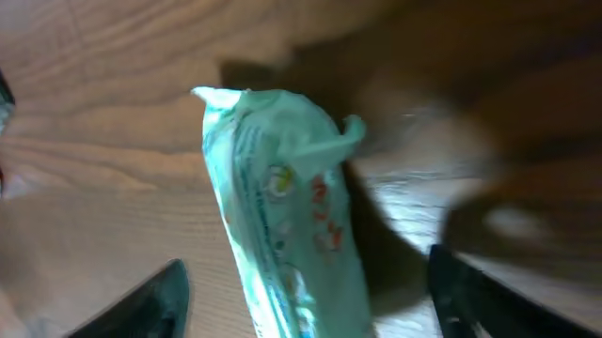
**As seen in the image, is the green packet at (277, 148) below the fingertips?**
No.

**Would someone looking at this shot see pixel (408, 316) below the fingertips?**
Yes.

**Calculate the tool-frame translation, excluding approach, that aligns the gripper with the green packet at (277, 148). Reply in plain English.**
It's 0.6 cm to the left and 3.9 cm up.

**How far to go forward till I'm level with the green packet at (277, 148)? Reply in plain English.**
1.3 cm.

